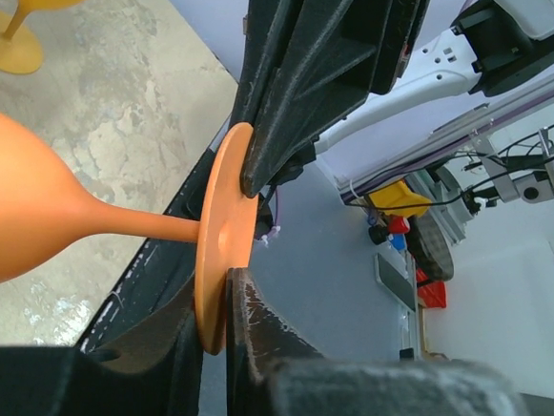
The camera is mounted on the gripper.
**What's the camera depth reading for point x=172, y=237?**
13.4 cm

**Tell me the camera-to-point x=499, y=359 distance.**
258.3 cm

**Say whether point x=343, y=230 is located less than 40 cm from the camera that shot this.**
Nope

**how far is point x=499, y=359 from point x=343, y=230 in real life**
233.3 cm

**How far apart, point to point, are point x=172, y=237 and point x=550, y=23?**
41.9 cm

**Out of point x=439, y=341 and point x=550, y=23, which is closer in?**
Point x=550, y=23

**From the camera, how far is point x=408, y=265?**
99.2 cm

